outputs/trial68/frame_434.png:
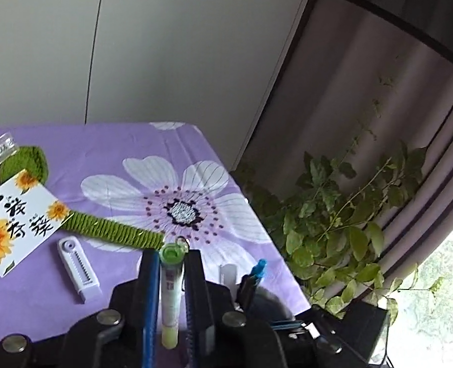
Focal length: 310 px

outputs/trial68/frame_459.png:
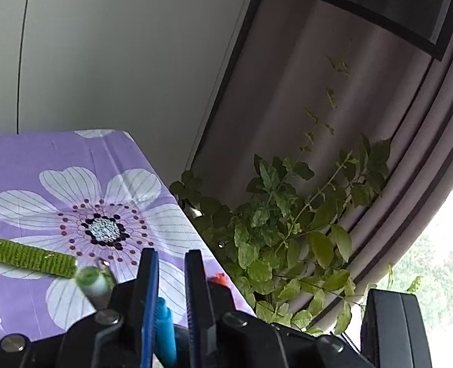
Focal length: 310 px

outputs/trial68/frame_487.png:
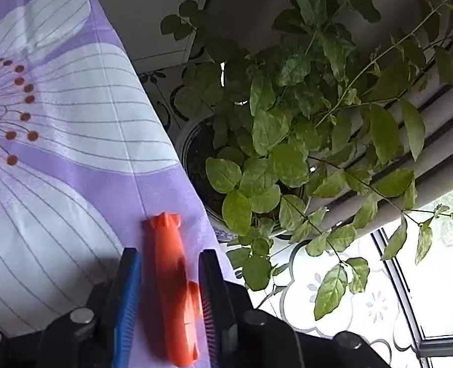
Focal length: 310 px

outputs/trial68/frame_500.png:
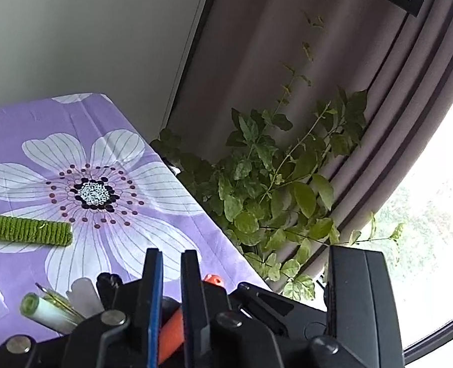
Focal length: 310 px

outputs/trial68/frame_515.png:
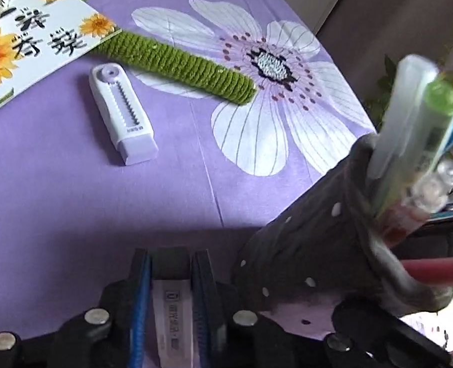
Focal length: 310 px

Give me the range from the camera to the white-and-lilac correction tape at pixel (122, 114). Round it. About 17 centimetres
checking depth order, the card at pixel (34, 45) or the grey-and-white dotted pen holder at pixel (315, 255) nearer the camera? The grey-and-white dotted pen holder
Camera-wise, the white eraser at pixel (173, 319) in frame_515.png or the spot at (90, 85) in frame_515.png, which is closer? The white eraser at pixel (173, 319) in frame_515.png
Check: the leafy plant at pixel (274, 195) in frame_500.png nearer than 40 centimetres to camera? No
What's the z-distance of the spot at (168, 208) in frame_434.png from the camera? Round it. About 40 centimetres
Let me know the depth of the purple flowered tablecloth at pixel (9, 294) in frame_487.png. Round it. About 10 centimetres
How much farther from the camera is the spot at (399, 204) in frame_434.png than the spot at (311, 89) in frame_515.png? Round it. 37 centimetres
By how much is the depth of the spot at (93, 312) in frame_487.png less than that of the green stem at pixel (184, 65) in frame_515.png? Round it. 13 centimetres
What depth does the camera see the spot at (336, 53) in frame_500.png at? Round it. About 62 centimetres
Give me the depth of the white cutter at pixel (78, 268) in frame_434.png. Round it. About 28 centimetres
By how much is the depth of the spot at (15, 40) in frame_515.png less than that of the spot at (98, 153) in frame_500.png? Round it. 21 centimetres
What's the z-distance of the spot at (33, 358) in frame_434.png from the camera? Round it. About 6 centimetres
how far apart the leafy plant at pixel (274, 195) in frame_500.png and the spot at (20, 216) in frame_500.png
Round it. About 50 centimetres
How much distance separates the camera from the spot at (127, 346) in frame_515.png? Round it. About 7 centimetres
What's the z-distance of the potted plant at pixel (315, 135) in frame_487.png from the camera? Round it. About 40 centimetres
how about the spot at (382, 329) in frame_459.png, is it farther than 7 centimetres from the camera Yes
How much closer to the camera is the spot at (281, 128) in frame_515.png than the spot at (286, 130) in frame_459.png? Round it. 54 centimetres
